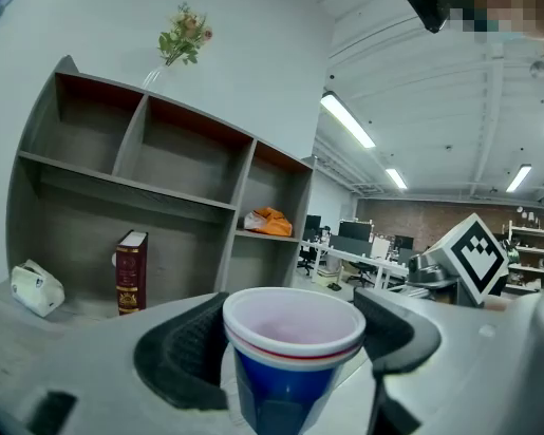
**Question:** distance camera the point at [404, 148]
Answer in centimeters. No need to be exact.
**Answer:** 227 centimeters

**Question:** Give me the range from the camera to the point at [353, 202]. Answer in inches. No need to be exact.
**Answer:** 194 inches

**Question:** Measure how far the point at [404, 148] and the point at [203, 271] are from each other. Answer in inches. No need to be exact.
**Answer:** 139 inches

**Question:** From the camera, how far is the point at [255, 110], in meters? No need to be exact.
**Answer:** 0.57 meters

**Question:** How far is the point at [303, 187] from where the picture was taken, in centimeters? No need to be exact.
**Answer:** 61 centimeters

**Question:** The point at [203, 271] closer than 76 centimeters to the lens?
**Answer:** yes

